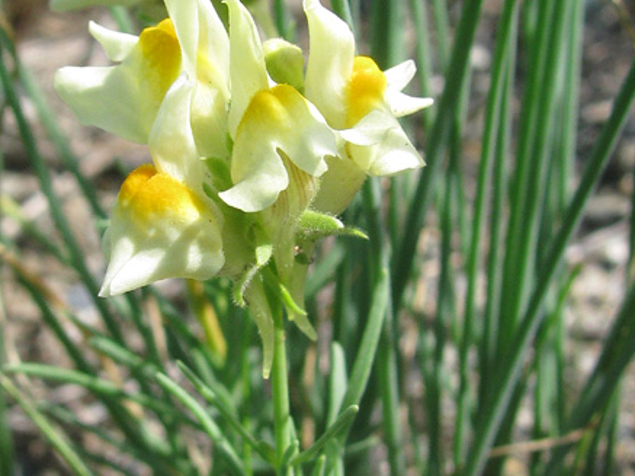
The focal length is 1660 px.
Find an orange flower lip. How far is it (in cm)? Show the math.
Location: (159, 196)
Endpoints: (122, 185), (205, 212)
Size in pixels = sqrt((205 - 122)^2 + (212 - 185)^2) = 87 px
Real size ≈ 1.2 cm
Depth = focal length * real size / size in pixels = 1660 * 1.2 / 87 = 22.9 cm
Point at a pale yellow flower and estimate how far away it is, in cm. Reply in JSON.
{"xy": [358, 108], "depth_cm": 23.0}
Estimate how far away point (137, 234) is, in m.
0.221
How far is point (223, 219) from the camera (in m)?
0.228
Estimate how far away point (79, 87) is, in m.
0.230
